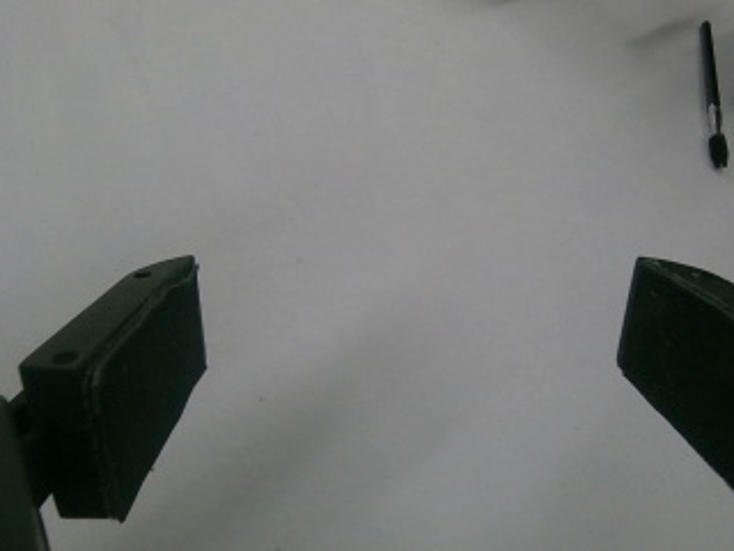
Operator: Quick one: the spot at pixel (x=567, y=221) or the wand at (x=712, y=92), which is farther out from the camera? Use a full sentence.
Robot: Measured from the camera, the farther of the wand at (x=712, y=92) and the spot at pixel (x=567, y=221) is the wand at (x=712, y=92).
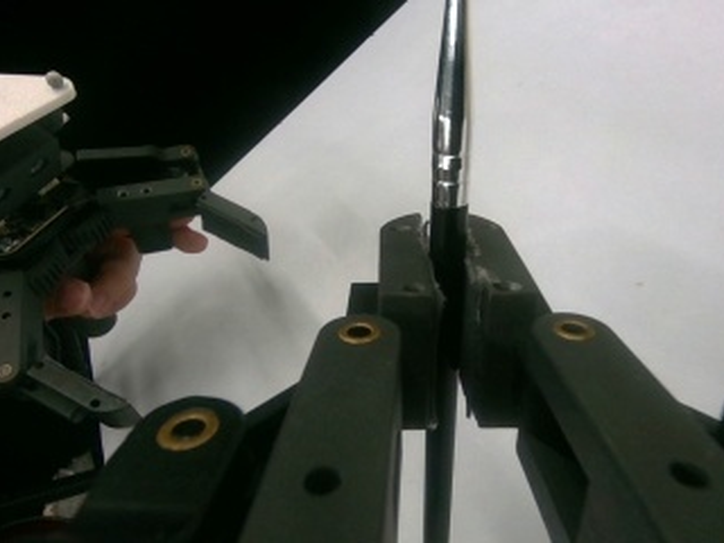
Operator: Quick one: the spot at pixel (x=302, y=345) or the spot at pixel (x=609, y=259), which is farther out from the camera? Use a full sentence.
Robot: Measured from the camera, the farther of the spot at pixel (x=609, y=259) and the spot at pixel (x=302, y=345) is the spot at pixel (x=302, y=345).
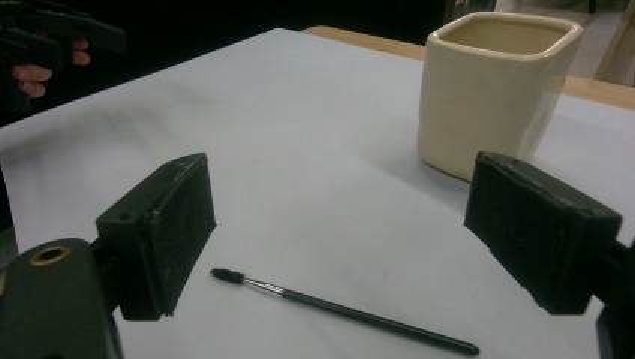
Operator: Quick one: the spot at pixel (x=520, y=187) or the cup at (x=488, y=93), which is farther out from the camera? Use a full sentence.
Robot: Measured from the camera, the farther of the cup at (x=488, y=93) and the spot at pixel (x=520, y=187) is the cup at (x=488, y=93).
